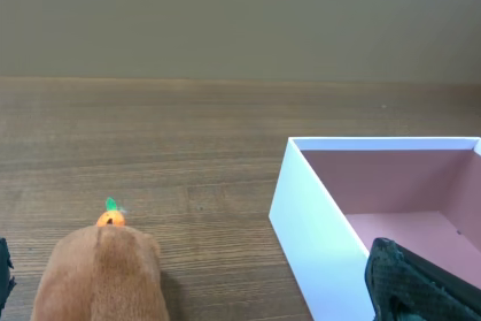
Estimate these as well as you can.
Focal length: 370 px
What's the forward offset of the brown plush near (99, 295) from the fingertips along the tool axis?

2.2 inches.

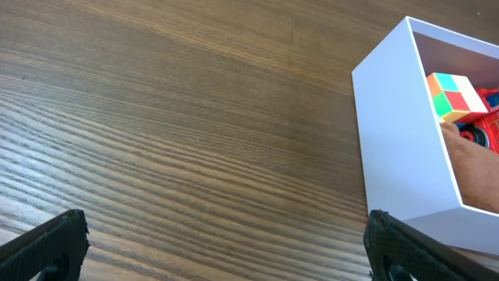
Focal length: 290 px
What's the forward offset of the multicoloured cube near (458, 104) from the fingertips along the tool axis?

8.2 inches.

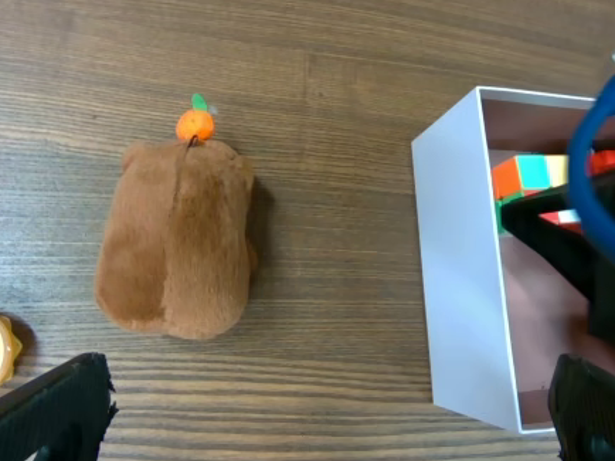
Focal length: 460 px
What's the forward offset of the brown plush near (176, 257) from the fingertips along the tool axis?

4.2 inches.

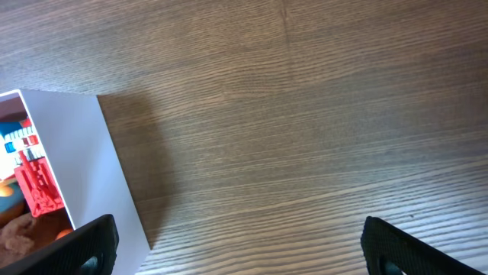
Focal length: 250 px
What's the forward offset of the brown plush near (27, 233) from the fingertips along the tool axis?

4.0 inches.

